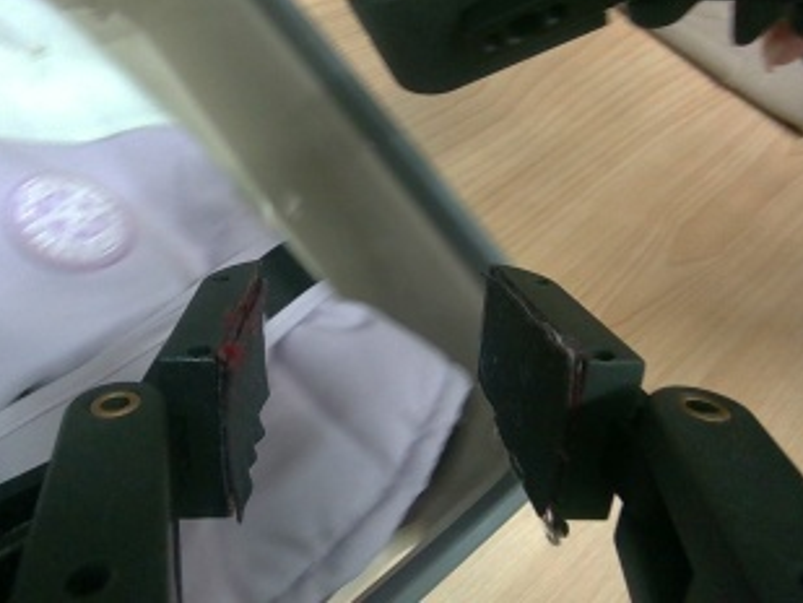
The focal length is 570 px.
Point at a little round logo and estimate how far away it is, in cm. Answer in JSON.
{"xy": [68, 217], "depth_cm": 14.3}
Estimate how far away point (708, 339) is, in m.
0.264
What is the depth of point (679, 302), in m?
0.269
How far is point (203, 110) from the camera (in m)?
0.247
